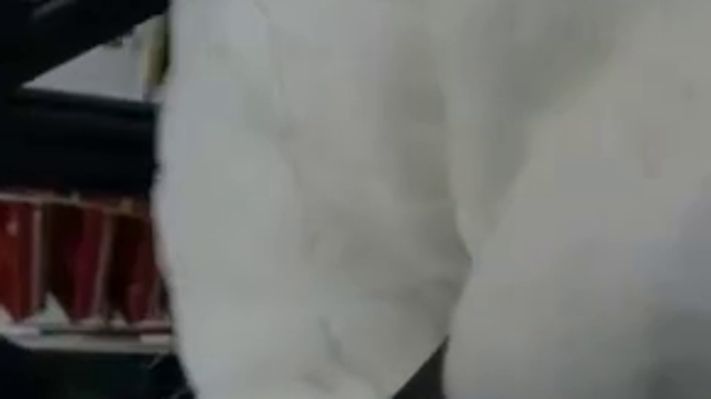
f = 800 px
Is pixel x=589, y=155 more in the foreground than pixel x=246, y=378?
Answer:
Yes.
Judging by depth only, is pixel x=376, y=314 nearer to the viewer than pixel x=498, y=28?
Answer:
No.
Estimate how far from the lens pixel x=528, y=302 is.
Answer:
Approximately 0.066 meters.
Which lies at a shorter distance from the camera: pixel x=302, y=339 or pixel x=658, y=260?
Answer:
Pixel x=658, y=260.
what's the real distance pixel x=302, y=339 to pixel x=589, y=155
Answer:
Approximately 0.063 meters.
